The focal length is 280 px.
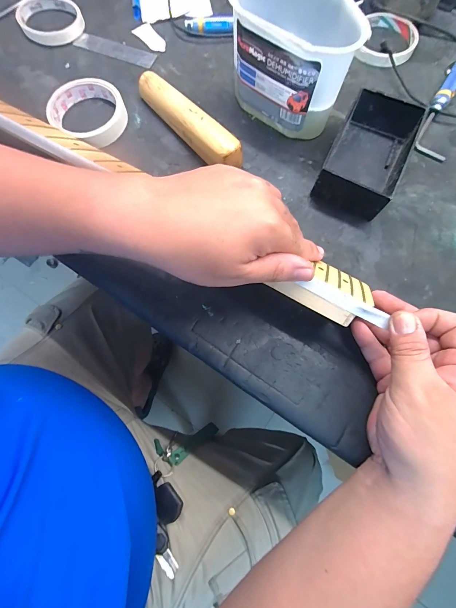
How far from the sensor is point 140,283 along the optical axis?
0.985ft

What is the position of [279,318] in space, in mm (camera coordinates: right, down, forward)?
(52, 15, 287)

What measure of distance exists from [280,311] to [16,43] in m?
0.512

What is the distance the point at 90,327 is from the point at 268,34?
479 mm

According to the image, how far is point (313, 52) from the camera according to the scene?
0.809ft

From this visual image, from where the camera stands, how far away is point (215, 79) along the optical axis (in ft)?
1.220

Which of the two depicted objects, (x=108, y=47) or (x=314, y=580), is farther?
(x=108, y=47)

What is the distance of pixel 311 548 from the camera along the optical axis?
8.84 inches

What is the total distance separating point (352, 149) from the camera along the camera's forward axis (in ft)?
1.095

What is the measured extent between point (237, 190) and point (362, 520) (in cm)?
25.7

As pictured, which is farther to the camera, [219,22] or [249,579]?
[219,22]

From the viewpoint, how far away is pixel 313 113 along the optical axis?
0.308m

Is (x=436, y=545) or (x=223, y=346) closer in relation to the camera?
(x=436, y=545)

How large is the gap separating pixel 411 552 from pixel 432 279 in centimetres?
23.9

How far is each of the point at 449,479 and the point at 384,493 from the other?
0.044 meters

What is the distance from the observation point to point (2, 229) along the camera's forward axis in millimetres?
218

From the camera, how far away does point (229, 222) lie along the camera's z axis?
0.193m

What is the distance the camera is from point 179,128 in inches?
12.74

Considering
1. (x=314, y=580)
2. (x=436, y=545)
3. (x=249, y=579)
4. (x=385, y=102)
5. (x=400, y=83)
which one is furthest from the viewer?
(x=400, y=83)

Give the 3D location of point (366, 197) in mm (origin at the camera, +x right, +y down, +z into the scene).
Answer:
(140, -108, 283)

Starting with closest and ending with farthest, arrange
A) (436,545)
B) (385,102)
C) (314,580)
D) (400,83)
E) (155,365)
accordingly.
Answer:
1. (436,545)
2. (314,580)
3. (385,102)
4. (400,83)
5. (155,365)

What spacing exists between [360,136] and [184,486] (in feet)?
1.752

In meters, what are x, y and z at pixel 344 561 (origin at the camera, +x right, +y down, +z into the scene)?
(0.082, 0.183, 0.200)
